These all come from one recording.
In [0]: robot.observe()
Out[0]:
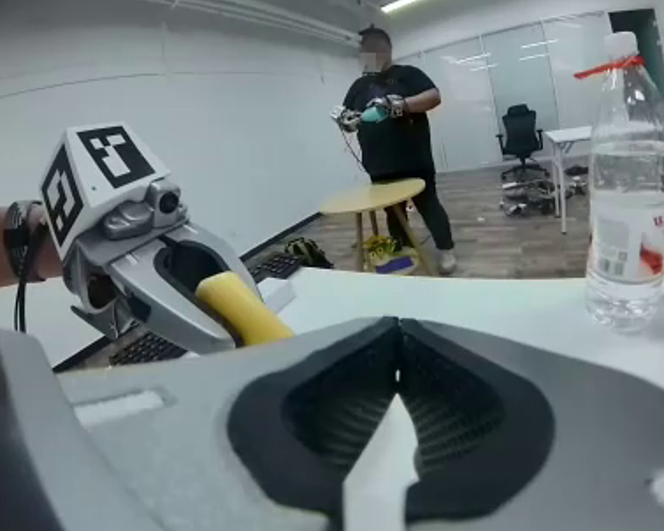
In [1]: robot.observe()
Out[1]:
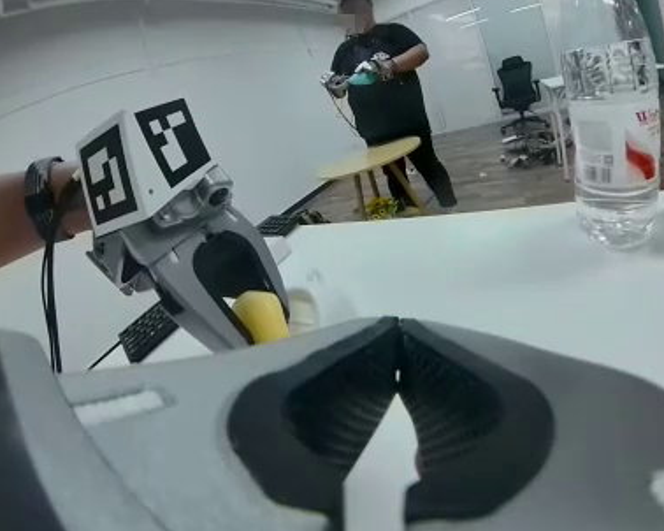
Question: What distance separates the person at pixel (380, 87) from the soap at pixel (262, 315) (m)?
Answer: 1.42 m

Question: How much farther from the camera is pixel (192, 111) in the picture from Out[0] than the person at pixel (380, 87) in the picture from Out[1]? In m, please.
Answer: 1.20 m

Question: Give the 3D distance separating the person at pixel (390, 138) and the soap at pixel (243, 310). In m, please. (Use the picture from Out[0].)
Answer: 1.40 m

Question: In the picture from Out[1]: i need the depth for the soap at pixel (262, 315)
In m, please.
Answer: 0.20 m

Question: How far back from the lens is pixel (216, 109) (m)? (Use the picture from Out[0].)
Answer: 2.56 m

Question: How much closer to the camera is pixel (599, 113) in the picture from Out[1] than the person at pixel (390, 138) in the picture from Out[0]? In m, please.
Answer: 1.19 m

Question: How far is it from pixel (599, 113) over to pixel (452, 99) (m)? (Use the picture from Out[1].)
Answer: 4.77 m

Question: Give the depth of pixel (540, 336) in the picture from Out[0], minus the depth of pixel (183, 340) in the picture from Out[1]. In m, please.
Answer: -0.16 m

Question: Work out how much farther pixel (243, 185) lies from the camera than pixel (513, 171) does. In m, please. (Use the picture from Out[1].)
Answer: 1.11 m

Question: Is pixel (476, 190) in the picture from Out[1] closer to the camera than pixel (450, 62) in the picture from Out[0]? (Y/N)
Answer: Y

